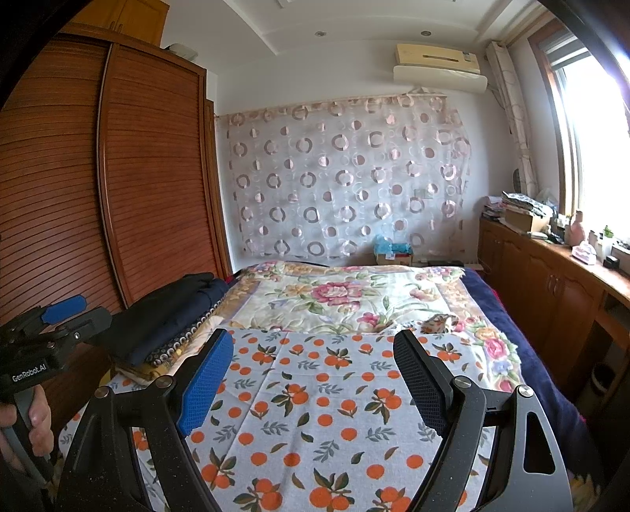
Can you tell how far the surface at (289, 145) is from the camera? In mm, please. Around 1904 mm.
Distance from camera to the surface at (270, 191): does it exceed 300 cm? no
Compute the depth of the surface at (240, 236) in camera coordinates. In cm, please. Around 228.4 cm.
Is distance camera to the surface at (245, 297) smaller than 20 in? no
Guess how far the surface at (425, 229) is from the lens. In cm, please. The camera is 194.6 cm from the surface at (425, 229).
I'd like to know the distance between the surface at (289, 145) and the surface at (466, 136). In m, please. Approximately 1.542 m.
